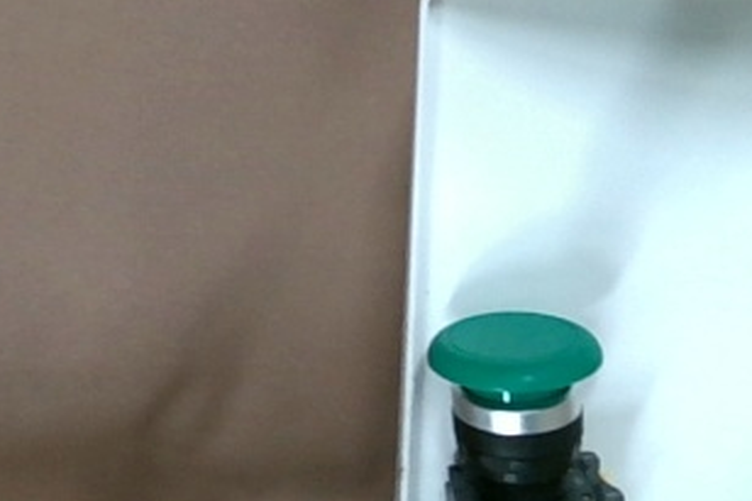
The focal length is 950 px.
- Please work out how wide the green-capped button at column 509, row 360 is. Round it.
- approx. 4 cm
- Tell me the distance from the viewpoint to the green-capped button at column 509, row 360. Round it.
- approx. 21 cm
